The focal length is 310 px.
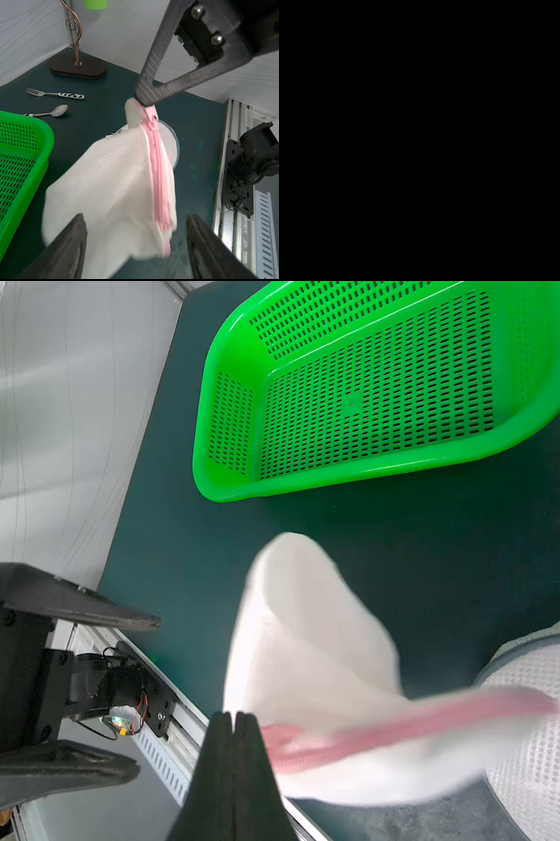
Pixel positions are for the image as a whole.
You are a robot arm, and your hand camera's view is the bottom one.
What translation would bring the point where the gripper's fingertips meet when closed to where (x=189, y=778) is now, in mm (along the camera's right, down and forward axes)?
(-122, 253, 363)

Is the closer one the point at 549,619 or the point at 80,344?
the point at 549,619

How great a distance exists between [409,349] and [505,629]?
1.010 feet

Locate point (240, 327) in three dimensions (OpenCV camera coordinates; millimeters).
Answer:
(-59, -314, 441)

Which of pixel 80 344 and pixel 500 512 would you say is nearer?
pixel 500 512

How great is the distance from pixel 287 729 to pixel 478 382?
1.292ft

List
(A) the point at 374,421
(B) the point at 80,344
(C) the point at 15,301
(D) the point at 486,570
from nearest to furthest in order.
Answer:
1. (D) the point at 486,570
2. (A) the point at 374,421
3. (C) the point at 15,301
4. (B) the point at 80,344

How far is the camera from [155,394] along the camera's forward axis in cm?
71.3

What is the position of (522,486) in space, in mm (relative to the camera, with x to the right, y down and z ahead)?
(216, -65, 327)

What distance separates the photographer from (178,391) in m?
0.66

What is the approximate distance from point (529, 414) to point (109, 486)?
0.73 metres

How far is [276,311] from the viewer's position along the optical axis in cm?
42.5

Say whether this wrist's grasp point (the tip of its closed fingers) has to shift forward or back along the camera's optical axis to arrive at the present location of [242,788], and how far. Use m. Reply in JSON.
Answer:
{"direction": "back", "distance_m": 0.029}

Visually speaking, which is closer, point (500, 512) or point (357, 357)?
point (500, 512)

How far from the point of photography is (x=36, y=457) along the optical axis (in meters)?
0.56

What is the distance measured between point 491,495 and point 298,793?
330 millimetres

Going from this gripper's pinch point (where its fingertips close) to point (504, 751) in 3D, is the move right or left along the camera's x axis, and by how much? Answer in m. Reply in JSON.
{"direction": "right", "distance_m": 0.176}

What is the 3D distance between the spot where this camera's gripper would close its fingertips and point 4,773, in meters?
0.12

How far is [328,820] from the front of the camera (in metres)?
0.35

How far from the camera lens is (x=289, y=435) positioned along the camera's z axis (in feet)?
1.54

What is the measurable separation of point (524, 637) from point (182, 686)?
426 mm

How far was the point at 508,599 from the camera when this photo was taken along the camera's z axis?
31.7 centimetres

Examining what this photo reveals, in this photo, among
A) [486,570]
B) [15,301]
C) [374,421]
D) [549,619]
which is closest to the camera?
[549,619]

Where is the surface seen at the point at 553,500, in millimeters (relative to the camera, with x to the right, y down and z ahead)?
(232, -50, 315)

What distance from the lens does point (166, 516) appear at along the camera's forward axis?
23.51 inches

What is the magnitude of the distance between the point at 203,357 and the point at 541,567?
64.3 centimetres

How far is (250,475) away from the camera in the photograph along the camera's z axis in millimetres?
487
